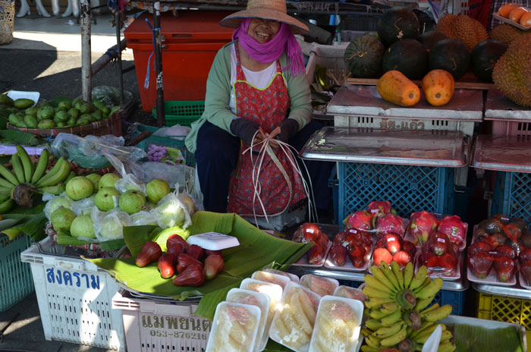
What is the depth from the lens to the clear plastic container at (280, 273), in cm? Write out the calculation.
Opposite edges: (264, 269), (299, 280)
Physical size across the line of sight ~ 15.0 cm
Size in the image = sqrt((299 - 264)**2 + (280 - 269)**2) = 37 px
Focal length ~ 580 px
Depth = focal length * physical size / size in the image = 580 * 15.0 / 37 = 235.1 cm
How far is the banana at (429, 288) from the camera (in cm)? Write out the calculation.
Opposite edges: (420, 299), (442, 279)
Physical size across the line of sight ~ 10.4 cm
Size in the image = sqrt((442 - 420)**2 + (299 - 279)**2) = 30 px
Depth = focal length * physical size / size in the image = 580 * 10.4 / 30 = 201.1 cm
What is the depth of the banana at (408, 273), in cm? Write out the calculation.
Opposite edges: (408, 263), (408, 288)
Physical size across the line of sight ~ 9.0 cm
Size in the image = 288 - 263 = 25 px
Depth = focal length * physical size / size in the image = 580 * 9.0 / 25 = 208.8 cm
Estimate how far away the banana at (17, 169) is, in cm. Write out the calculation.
Opposite edges: (13, 153), (22, 182)
Physical size across the line of sight ~ 18.2 cm
Size in the image = sqrt((22 - 13)**2 + (182 - 153)**2) = 30 px
Depth = focal length * physical size / size in the image = 580 * 18.2 / 30 = 351.9 cm
